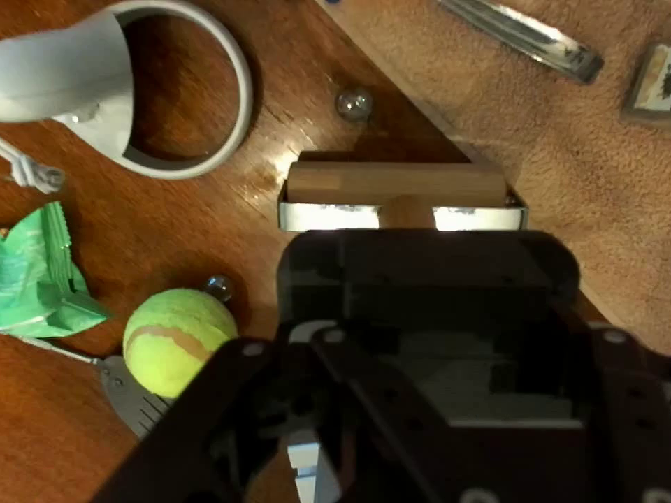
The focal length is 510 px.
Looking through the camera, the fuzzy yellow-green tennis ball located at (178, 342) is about 10.9 inches away.
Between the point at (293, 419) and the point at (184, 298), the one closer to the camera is the point at (293, 419).
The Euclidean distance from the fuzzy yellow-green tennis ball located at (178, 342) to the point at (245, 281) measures 2.5 inches.
